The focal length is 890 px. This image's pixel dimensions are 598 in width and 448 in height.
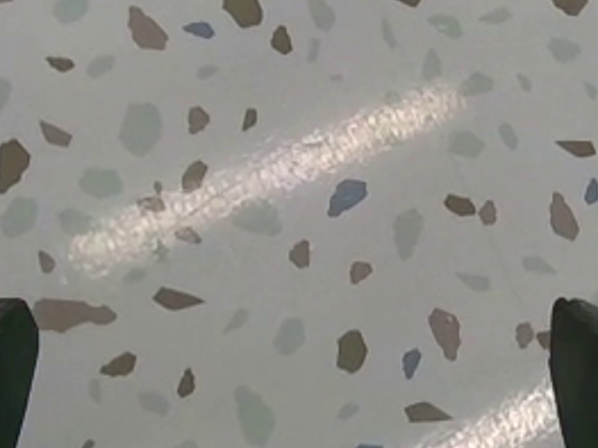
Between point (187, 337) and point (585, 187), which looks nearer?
point (187, 337)

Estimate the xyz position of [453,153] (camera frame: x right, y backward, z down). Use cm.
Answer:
(6.5, -36.7, -3.0)

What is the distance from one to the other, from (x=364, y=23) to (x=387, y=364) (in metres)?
0.141

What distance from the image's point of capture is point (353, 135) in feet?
1.181

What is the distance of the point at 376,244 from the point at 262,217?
0.047 metres

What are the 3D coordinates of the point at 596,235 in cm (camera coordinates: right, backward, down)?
(12.7, -37.3, 0.5)

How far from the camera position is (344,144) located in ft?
1.176

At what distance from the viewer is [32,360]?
149 mm

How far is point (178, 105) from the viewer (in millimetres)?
348

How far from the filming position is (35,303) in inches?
12.86

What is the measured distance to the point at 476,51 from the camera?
377 millimetres

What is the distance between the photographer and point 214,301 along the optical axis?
339mm

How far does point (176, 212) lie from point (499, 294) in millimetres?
134

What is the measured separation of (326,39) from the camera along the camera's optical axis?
1.196 ft

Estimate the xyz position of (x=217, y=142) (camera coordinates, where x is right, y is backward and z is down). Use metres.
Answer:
(-0.032, -0.349, -0.032)

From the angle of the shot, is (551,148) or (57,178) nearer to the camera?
(57,178)

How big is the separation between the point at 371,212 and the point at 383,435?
3.40 inches

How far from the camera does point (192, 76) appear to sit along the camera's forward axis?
13.83 inches

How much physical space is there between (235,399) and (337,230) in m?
0.075

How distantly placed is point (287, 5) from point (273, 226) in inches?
3.65

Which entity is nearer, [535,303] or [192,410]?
[192,410]
